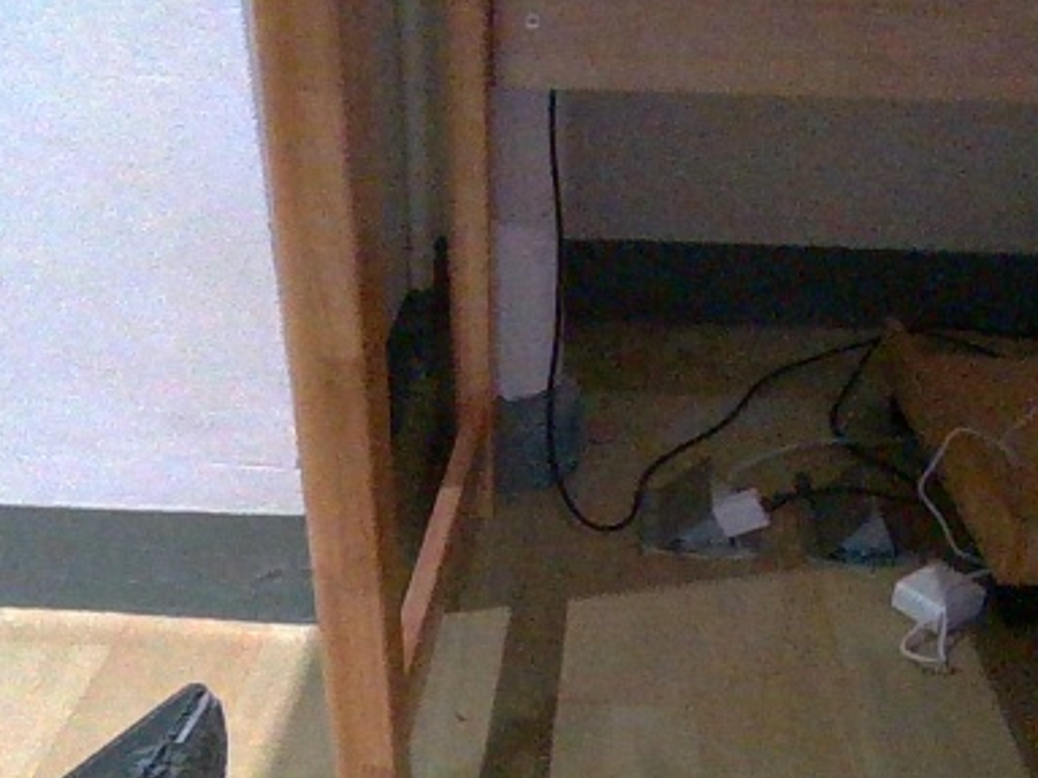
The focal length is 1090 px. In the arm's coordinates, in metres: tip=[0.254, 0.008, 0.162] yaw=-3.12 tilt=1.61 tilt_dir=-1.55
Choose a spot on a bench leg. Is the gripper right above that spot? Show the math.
Bench leg: pixel (326, 386)
Spot straight below the gripper: below the image
Gap right in the image ~ -0.111 m
Gap up in the image ~ 0.389 m
Image right, in the arm's axes = (cos(yaw), sin(yaw)) = (cos(-3.12), sin(-3.12)) = (-1.000, -0.022)
Image up, in the arm's axes = (-sin(yaw), cos(yaw)) = (0.022, -1.000)
Move = gap right * image right + gap up * image up = -0.111 * (-1.000, -0.022) + 0.389 * (0.022, -1.000) = (0.120, -0.387) m
New position = tip + move = (0.254, 0.008) + (0.120, -0.387) = (0.374, -0.379) m
Length of the move = sqrt(0.120**2 + (-0.387)**2) = 0.405 m
Lined up (within 0.02 m)? 0.405 >= 0.02, so no
